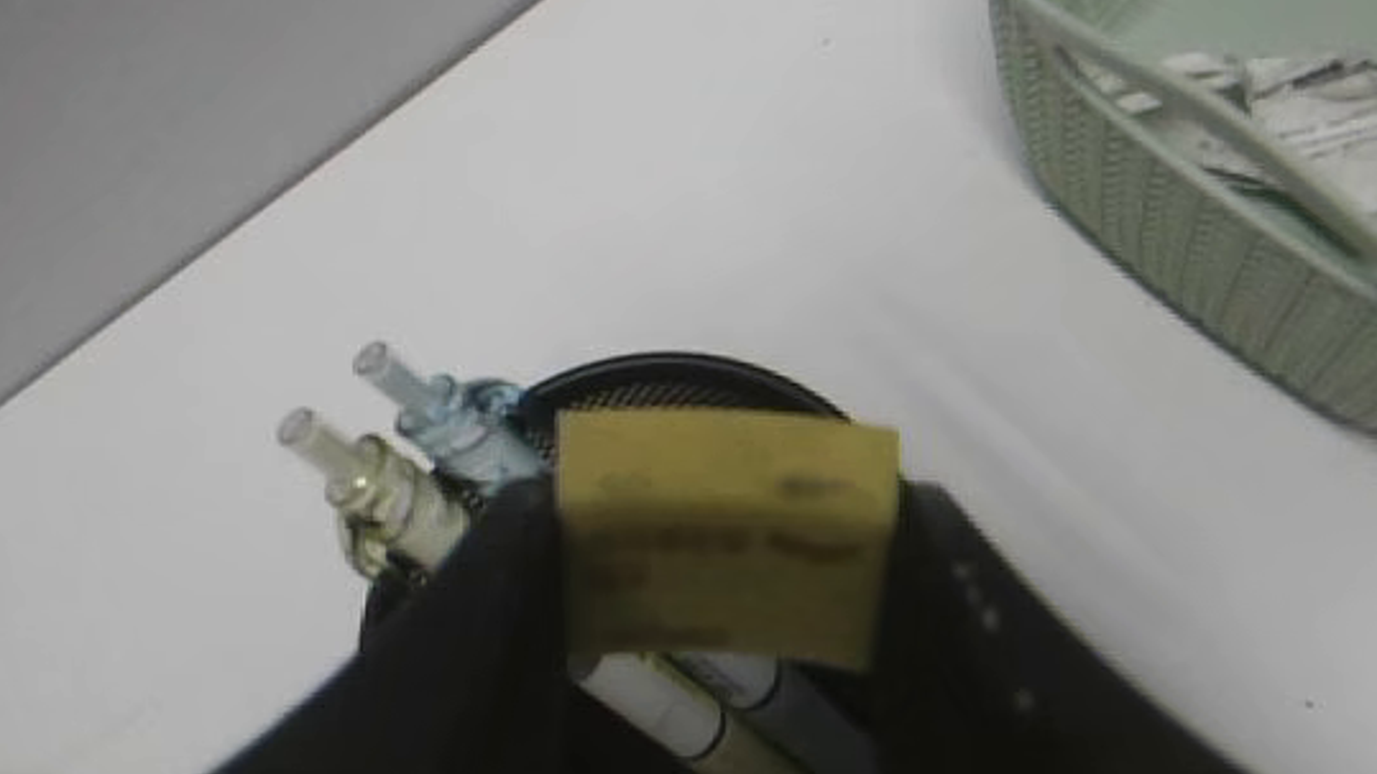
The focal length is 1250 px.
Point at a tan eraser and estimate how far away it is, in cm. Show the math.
Position in the image: (731, 489)
Edge pixels: (718, 650), (732, 410)
Span in the image = √((732 - 718)² + (650 - 410)²) = 240 px
True span ≈ 2.3 cm
Distance from the camera = focal length · true span / span in the image = 1250 · 2.3 / 240 = 12.0 cm
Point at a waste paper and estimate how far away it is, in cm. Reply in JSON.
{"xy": [1332, 118], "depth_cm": 27.7}
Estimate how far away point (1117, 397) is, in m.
0.276
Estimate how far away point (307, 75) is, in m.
0.321
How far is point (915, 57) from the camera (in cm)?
32.6
